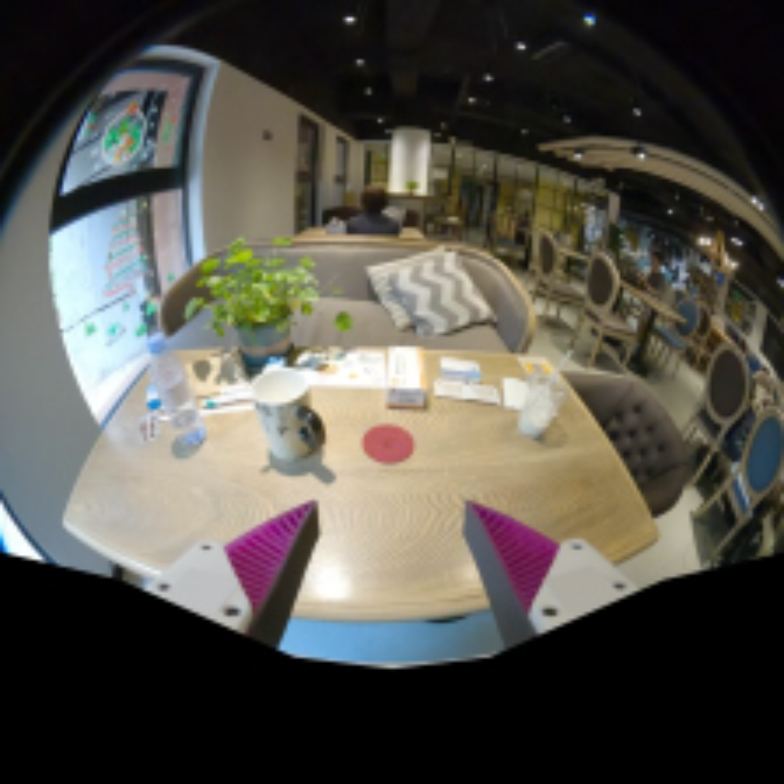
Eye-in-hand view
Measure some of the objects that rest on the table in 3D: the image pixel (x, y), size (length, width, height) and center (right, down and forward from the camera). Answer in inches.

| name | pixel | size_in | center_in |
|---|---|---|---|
| white ceramic mug | [292, 428] | [5.4, 3.2, 5.0] | [-6.3, 2.0, 17.8] |

